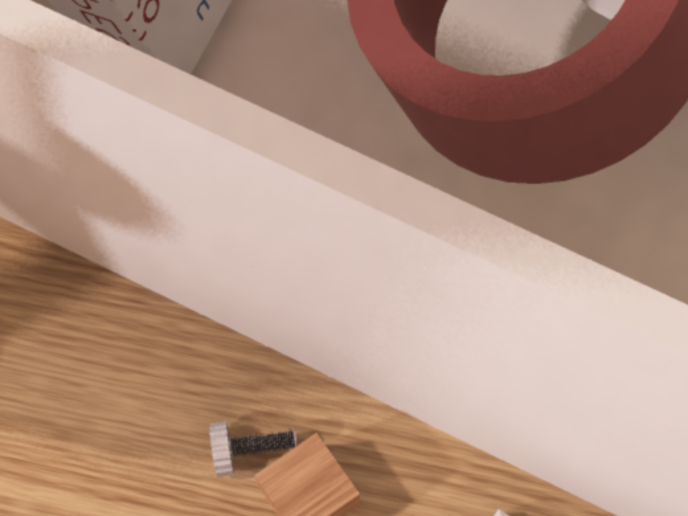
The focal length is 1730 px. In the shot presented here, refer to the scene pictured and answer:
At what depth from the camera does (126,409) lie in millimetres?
625

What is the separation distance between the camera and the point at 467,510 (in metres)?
0.613

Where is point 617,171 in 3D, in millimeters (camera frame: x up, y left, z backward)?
(32, -101, -645)

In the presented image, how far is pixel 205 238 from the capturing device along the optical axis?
523mm

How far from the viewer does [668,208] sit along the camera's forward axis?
641mm

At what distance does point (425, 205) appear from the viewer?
0.414 meters

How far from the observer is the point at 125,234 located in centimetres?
57.2

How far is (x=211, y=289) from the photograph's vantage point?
1.923ft

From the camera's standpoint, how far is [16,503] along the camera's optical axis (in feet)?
2.020

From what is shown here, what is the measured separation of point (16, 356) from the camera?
631 mm
